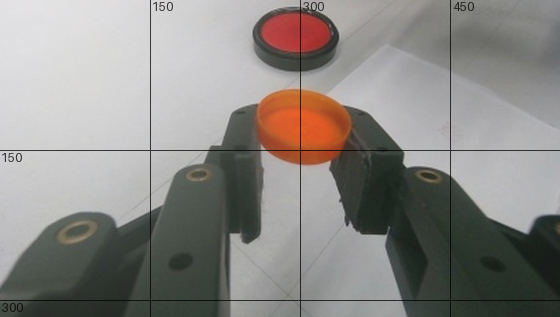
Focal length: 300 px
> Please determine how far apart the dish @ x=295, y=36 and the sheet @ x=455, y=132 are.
137 millimeters
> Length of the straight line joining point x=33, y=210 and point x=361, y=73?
Approximately 231 millimeters.
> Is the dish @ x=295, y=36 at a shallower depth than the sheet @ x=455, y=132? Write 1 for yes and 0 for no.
0
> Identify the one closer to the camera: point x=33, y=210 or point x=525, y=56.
Point x=33, y=210 is in front.
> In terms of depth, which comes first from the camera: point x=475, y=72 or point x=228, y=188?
Point x=228, y=188 is in front.
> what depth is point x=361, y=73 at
Point x=361, y=73 sits about 231 millimeters away.
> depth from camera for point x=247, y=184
I'd say 85 millimeters.
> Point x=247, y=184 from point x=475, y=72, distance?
Roughly 236 millimeters in a straight line.
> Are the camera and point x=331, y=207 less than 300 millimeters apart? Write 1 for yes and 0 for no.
1
